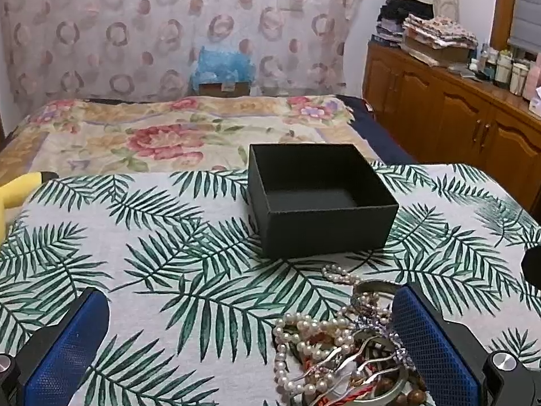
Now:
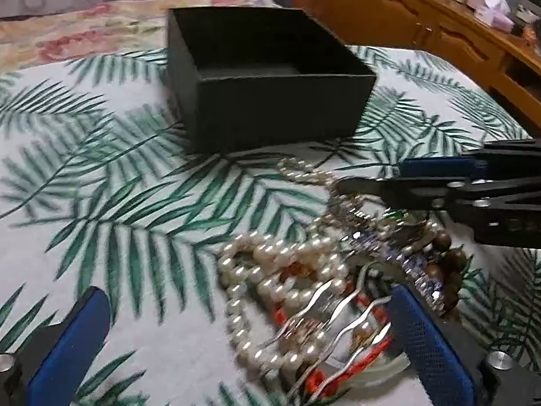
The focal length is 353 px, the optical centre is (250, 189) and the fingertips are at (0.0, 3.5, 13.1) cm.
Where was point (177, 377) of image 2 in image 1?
[238, 395]
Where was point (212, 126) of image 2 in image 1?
[278, 241]
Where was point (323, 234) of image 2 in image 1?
[344, 317]
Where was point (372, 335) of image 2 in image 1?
[363, 380]
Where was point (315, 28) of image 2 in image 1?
[362, 161]
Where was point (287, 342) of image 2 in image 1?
[308, 378]
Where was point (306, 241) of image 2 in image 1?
[330, 320]
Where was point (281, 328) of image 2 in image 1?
[307, 371]
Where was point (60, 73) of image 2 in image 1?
[166, 182]
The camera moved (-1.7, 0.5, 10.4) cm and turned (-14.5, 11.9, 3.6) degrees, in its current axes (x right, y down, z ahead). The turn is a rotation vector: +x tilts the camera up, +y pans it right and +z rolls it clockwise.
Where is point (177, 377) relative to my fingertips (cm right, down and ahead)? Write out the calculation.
Same point in image 1: (238, 395)
Lens distortion: too large to triangulate
Estimated depth: about 13.4 cm
Right of the camera: about -3.2 cm
Down from the camera: about 8.1 cm
From the fingertips = (right, down, depth) - fingertips = (-3.2, 8.1, 13.4) - (0.0, 3.5, 13.1) = (-3.2, 4.6, 0.3) cm
Would the fingertips close on that exact spot? no
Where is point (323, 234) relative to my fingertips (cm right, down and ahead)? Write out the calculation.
Same point in image 1: (344, 317)
Lens distortion: too large to triangulate
Estimated depth: about 18.6 cm
Right of the camera = (x - centre x) * depth / focal length = (323 - 250) * 18.6 / 353 = 3.8 cm
Down from the camera = (y - centre y) * depth / focal length = (234 - 189) * 18.6 / 353 = 2.4 cm
From the fingertips = (right, down, depth) - fingertips = (3.8, 2.4, 18.6) - (0.0, 3.5, 13.1) = (3.8, -1.1, 5.5) cm
Would the fingertips close on that exact spot? no
